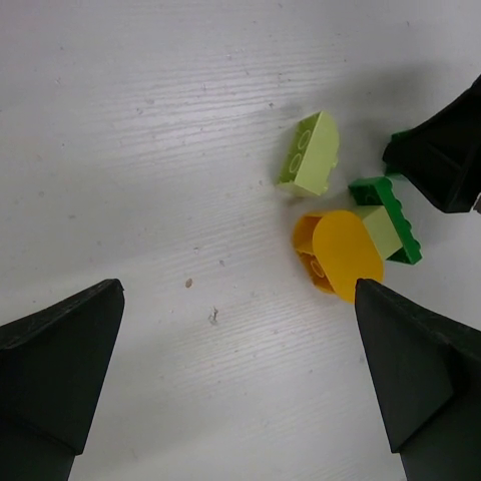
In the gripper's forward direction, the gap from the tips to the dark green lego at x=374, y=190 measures 10 cm.
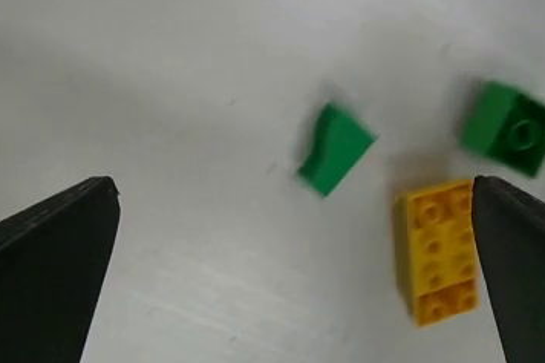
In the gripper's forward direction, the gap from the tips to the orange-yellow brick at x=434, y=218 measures 4 cm.
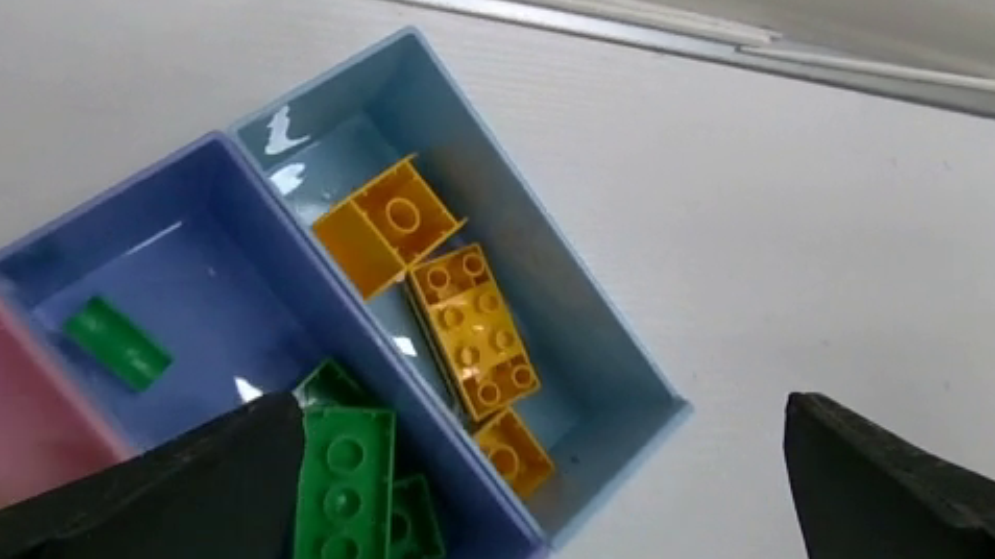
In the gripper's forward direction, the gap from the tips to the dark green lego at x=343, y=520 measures 4 cm.
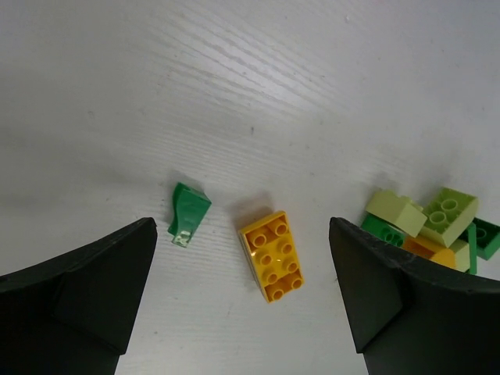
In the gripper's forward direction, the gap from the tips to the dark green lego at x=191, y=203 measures 2 cm.
